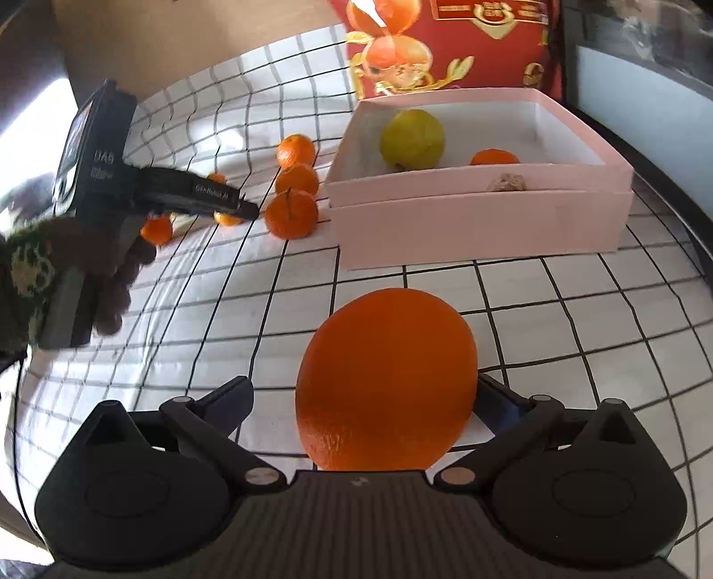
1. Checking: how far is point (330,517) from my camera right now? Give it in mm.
45 millimeters
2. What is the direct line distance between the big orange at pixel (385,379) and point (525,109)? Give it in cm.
34.1 centimeters
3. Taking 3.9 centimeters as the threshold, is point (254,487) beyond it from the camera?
yes
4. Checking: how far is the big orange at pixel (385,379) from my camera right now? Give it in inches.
3.4 inches
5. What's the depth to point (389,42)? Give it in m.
0.276 meters
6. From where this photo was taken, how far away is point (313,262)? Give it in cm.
24.3 centimeters
